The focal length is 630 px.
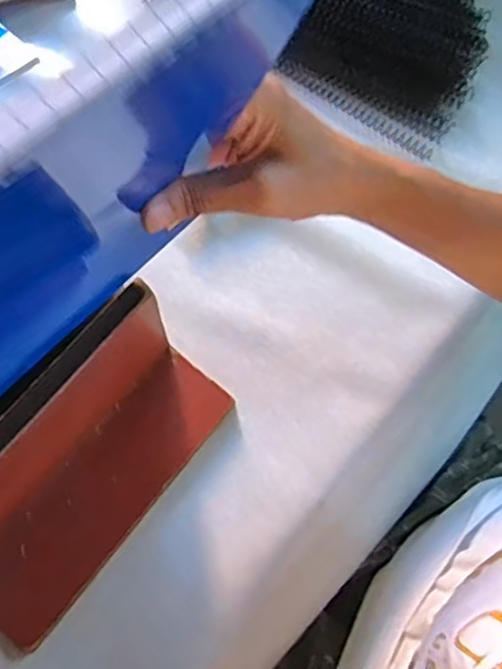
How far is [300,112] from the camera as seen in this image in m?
0.276

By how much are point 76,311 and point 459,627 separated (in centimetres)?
23.9

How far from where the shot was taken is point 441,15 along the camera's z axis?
1.700 ft

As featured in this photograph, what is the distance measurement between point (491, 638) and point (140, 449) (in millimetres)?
223

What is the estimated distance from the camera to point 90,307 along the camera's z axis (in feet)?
1.060

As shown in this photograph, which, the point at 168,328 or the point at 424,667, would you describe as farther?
the point at 168,328

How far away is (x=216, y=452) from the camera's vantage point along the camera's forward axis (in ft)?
1.462

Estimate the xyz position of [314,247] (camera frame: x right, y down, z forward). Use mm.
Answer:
(49, -68, 480)

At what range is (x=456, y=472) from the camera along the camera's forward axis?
0.574m

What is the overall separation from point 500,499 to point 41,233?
1.390 ft

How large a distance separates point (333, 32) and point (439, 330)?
0.865 ft

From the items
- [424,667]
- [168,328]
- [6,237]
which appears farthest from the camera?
[168,328]

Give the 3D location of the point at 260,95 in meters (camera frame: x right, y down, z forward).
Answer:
(0.004, -0.102, 0.258)

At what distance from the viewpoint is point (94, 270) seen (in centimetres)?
32.2

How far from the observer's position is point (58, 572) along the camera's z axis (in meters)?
0.412

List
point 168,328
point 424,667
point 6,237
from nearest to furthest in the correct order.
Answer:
point 6,237 < point 424,667 < point 168,328

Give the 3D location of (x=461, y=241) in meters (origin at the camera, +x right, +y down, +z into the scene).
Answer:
(0.115, -0.052, 0.347)

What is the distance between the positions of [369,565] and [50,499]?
28.8 centimetres

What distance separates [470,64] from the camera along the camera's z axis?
0.522 metres

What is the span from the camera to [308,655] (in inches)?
22.21

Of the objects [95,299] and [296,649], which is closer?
[95,299]

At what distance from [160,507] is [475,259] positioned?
0.848 ft
